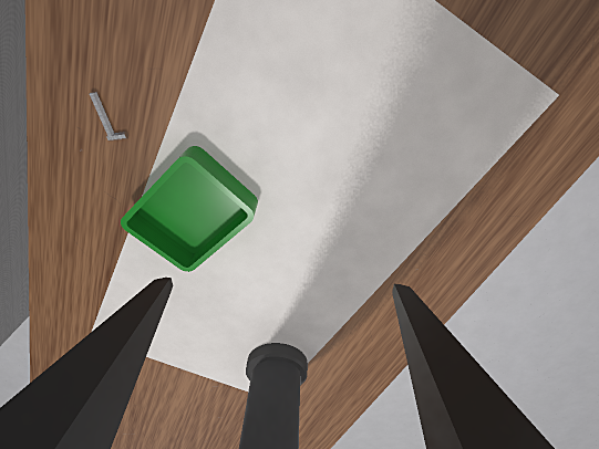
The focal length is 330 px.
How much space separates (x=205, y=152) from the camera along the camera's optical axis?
32.6 cm

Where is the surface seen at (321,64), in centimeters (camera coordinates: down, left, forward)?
(-14.0, -2.0, 28.1)

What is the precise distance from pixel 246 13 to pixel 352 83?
10.5 centimetres

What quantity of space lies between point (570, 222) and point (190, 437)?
1.334 m

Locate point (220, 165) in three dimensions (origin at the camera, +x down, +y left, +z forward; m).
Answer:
(-0.061, 0.079, 0.334)

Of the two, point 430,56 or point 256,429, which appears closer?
point 430,56

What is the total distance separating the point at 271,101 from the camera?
29.9 centimetres

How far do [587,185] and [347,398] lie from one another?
1103mm

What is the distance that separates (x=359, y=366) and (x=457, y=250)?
0.786ft

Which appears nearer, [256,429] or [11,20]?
[256,429]

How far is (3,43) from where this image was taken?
0.659 metres

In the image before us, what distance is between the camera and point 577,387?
5.467ft

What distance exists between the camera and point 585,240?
119.5 centimetres

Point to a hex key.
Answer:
(106, 121)

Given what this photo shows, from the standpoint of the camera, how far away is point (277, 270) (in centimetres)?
40.8

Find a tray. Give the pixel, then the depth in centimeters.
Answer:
(190,210), 36.2 centimeters

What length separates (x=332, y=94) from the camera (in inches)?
11.58

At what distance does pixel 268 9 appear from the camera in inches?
10.23
